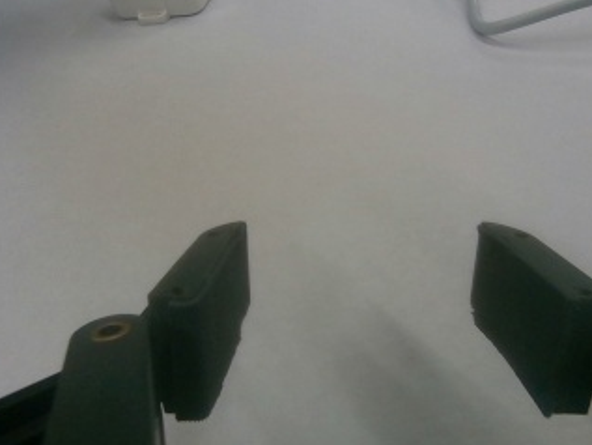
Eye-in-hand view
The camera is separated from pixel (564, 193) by 16 centimetres.
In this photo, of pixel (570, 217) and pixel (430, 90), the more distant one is pixel (430, 90).
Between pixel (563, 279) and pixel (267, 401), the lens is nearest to pixel (563, 279).
